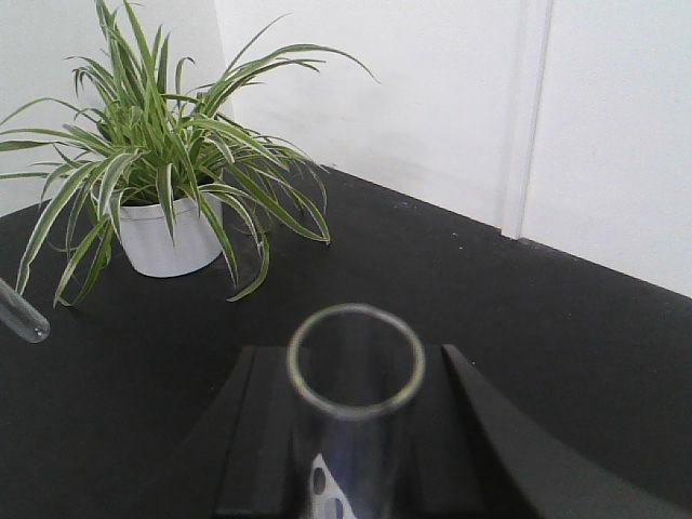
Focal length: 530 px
Measured from the camera, the spot at x=593, y=201 is 72.8 centimeters away.
Measured in 3D, the distance from the spot at x=660, y=364 to the spot at x=593, y=201 is 23.2 centimeters.
Between the spot at x=353, y=462 and the spot at x=111, y=422, the greater distance from the camera belongs to the spot at x=111, y=422.
The spot at x=44, y=455 and the spot at x=453, y=449 are 57.4 centimeters apart.
The distance of the spot at x=111, y=422 from the spot at x=353, y=462 is about 56.3 centimeters.
The spot at x=371, y=184 sits 100.7 centimeters from the camera.
